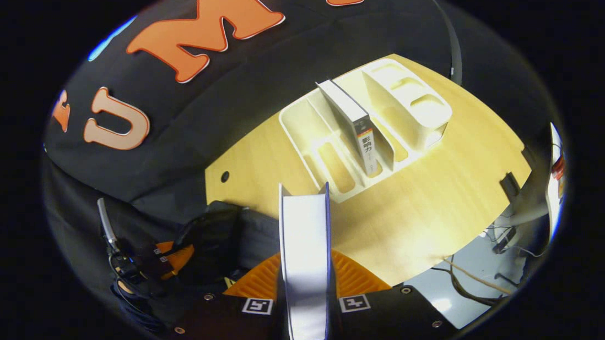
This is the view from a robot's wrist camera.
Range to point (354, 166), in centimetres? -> 45.7 centimeters
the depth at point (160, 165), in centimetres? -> 62.9 centimeters
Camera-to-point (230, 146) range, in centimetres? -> 76.3 centimeters
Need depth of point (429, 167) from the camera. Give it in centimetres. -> 35.8 centimeters
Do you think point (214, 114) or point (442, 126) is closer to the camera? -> point (442, 126)
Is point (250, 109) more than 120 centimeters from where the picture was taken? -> no
